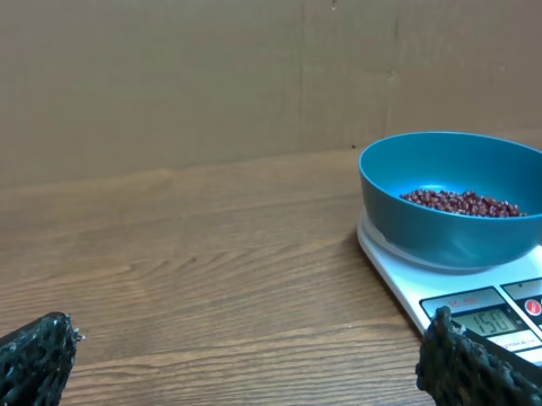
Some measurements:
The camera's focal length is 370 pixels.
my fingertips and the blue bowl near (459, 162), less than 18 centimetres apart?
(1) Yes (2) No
2
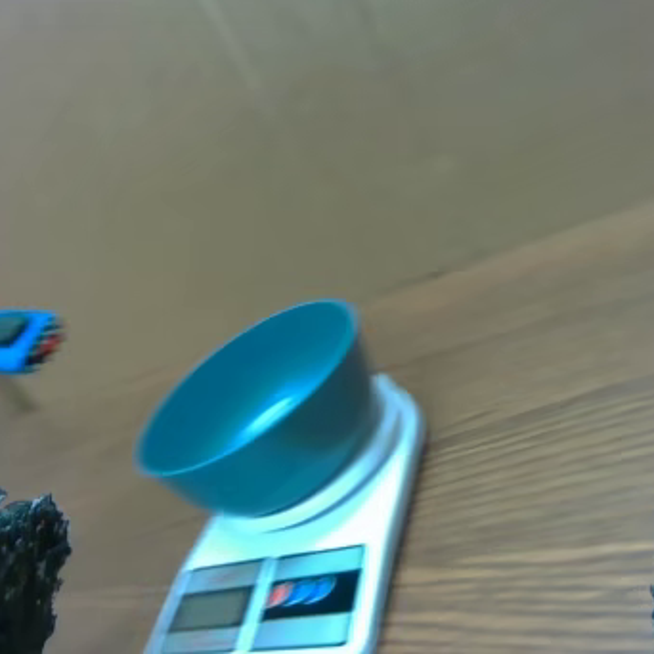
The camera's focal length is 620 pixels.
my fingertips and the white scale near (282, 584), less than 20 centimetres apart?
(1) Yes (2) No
2
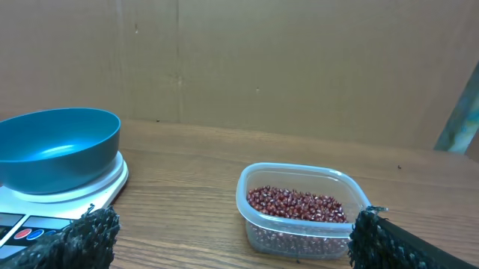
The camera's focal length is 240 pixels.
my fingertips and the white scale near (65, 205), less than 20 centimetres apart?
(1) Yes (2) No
2
